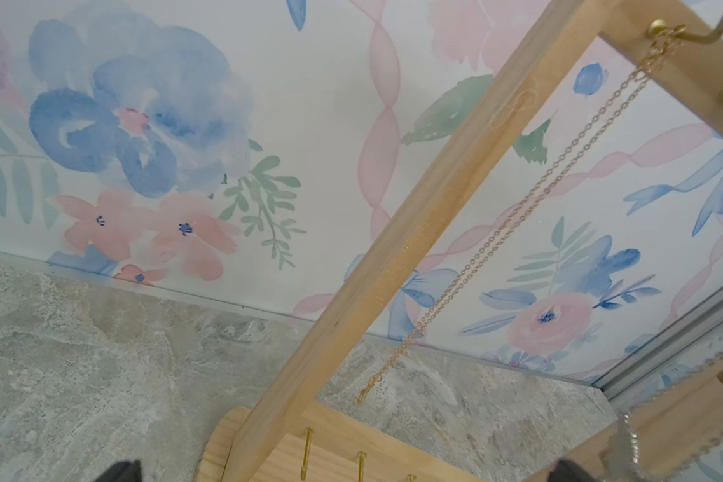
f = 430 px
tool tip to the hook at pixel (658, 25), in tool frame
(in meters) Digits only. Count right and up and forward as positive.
[0.111, 0.082, 0.104]
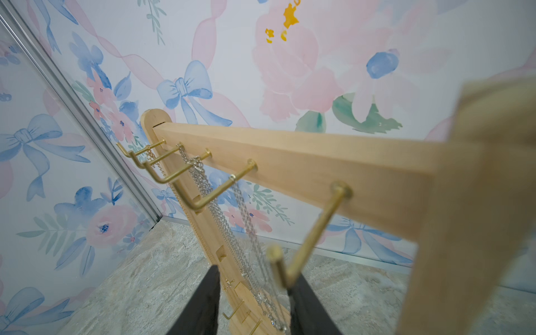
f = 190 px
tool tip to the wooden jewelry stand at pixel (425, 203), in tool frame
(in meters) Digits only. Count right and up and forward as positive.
[0.039, 0.062, -0.027]
